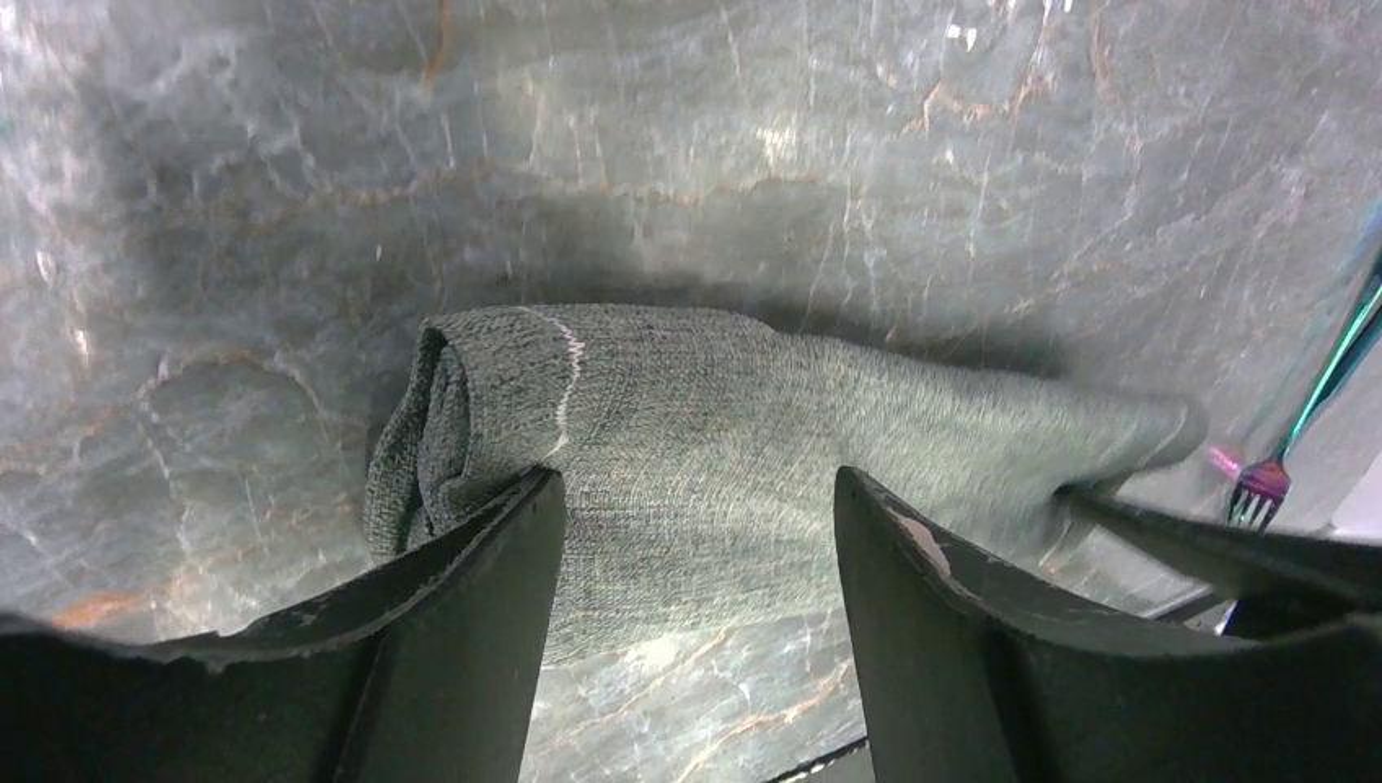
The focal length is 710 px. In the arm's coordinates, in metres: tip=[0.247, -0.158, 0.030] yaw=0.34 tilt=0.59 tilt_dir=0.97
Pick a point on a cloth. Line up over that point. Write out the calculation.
Cloth: at (698, 415)
Spot straight below the gripper: (672, 459)
Gap right in the picture ~ 0.006 m
Gap up in the picture ~ 0.011 m
Picture right, in the arm's axes = (cos(yaw), sin(yaw)) = (cos(0.34), sin(0.34)) = (0.943, 0.333)
Picture up, in the arm's axes = (-sin(yaw), cos(yaw)) = (-0.333, 0.943)
Move = gap right * picture right + gap up * picture up = 0.006 * (0.943, 0.333) + 0.011 * (-0.333, 0.943) = (0.002, 0.012) m
New position = tip + move = (0.247, -0.158) + (0.002, 0.012) = (0.249, -0.146) m
Length of the move = sqrt(0.002**2 + 0.012**2) = 0.012 m
Lined up before the move (within 0.02 m)? 0.012 < 0.02, so yes
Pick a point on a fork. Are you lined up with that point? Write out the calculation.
Fork: at (1263, 482)
Spot straight below the gripper: (672, 459)
Gap right in the picture ~ 0.406 m
Gap up in the picture ~ -0.177 m
Picture right, in the arm's axes = (cos(yaw), sin(yaw)) = (cos(0.34), sin(0.34)) = (0.943, 0.333)
Picture up, in the arm's axes = (-sin(yaw), cos(yaw)) = (-0.333, 0.943)
Move = gap right * picture right + gap up * picture up = 0.406 * (0.943, 0.333) + (-0.177) * (-0.333, 0.943) = (0.442, -0.032) m
New position = tip + move = (0.247, -0.158) + (0.442, -0.032) = (0.689, -0.190) m
Length of the move = sqrt(0.442**2 + (-0.032)**2) = 0.443 m
Lined up (within 0.02 m)? 0.443 >= 0.02, so no
